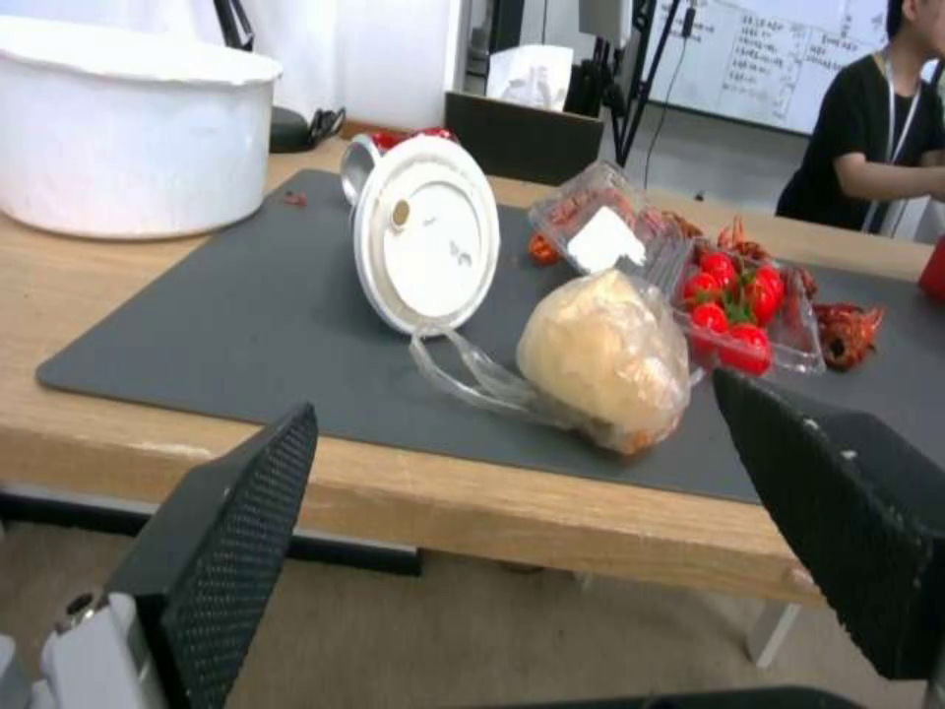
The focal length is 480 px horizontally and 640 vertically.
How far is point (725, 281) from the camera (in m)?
0.401
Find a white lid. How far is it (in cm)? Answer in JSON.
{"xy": [424, 225], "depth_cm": 27.3}
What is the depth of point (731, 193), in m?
2.759
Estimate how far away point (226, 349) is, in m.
0.260
